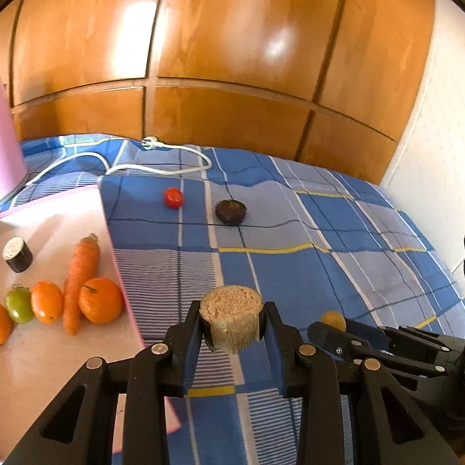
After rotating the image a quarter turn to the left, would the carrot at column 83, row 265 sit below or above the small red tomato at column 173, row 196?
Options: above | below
below
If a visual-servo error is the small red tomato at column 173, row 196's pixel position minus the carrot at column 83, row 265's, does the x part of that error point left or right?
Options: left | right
right
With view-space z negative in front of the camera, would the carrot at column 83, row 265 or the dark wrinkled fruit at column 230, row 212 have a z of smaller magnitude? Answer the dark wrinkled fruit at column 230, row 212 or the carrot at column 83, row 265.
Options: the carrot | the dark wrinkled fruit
the carrot
